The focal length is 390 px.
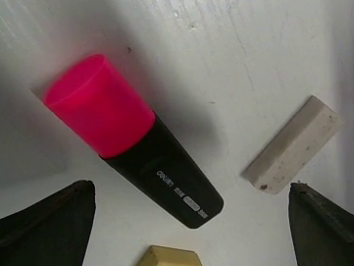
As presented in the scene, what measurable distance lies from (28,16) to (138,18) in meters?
0.035

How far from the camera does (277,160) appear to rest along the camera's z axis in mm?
190

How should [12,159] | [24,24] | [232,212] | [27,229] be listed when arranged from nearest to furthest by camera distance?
1. [27,229]
2. [24,24]
3. [12,159]
4. [232,212]

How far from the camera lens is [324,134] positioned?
0.189 m

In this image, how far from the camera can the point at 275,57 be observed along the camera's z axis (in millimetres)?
166

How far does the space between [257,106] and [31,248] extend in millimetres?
117

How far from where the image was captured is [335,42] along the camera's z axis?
17.3cm

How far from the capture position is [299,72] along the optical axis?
17.6cm

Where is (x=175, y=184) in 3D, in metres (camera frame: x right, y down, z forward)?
(-0.001, 0.023, 0.170)

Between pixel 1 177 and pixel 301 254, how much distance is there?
11.7 centimetres

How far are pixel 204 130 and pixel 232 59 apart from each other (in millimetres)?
35

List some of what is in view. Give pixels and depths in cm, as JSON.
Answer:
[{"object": "pink-capped highlighter", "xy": [133, 141], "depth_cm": 14.6}, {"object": "white eraser", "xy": [292, 144], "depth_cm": 18.7}]

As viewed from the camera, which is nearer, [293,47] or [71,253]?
[71,253]

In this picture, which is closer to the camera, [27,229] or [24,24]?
[27,229]

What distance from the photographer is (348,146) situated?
0.221m

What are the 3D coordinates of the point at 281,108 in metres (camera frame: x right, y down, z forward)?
(0.051, -0.012, 0.185)

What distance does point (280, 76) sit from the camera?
173mm

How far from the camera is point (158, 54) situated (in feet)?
0.484
